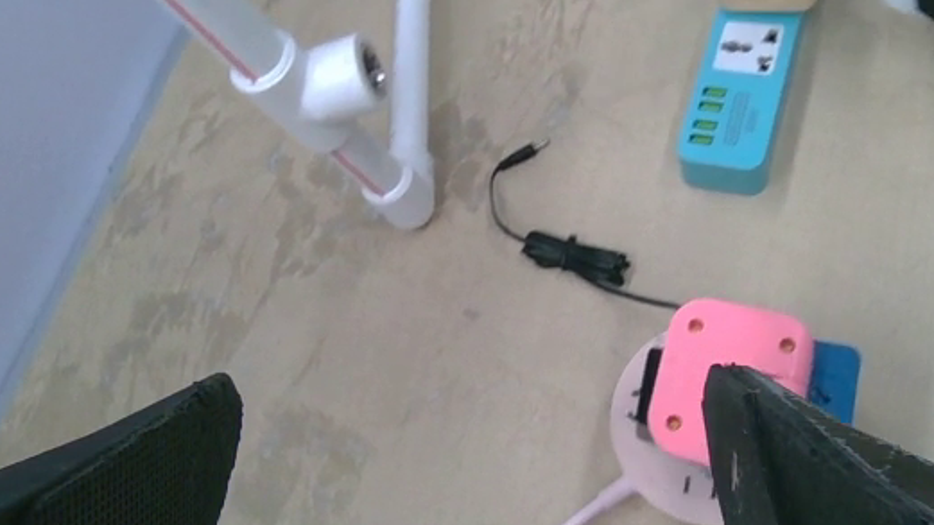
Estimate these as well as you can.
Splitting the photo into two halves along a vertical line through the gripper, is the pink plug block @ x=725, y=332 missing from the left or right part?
left
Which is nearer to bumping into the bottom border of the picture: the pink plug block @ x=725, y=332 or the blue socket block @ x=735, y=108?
the pink plug block
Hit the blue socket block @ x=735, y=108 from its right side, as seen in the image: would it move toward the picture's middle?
yes
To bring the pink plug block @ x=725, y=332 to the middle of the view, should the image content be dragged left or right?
left
